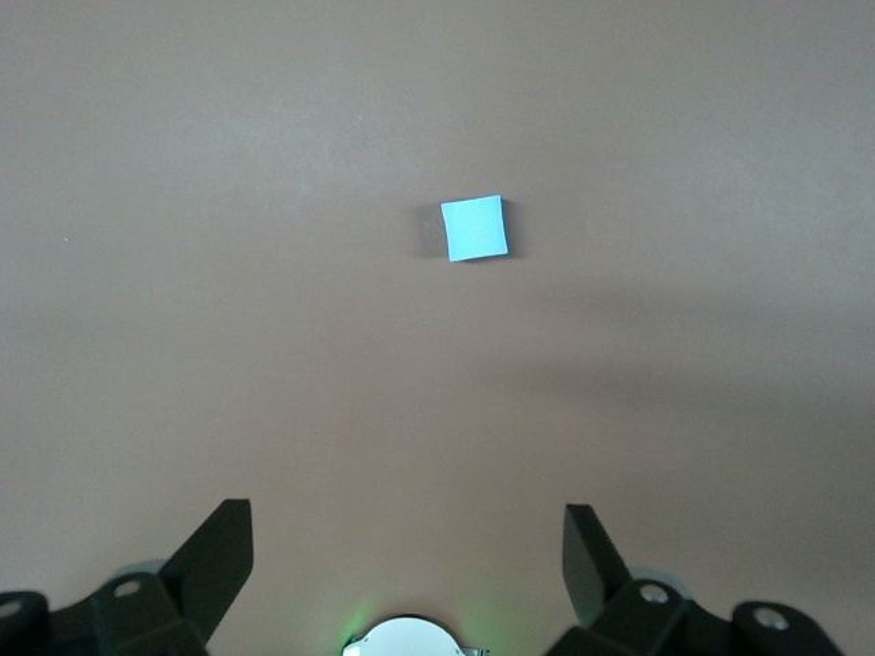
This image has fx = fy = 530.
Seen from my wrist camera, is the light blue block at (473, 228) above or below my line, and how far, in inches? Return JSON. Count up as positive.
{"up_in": 5.4}
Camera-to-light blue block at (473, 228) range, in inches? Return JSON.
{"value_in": 21.6}
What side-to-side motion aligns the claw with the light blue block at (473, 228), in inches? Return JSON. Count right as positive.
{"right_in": 1.7}
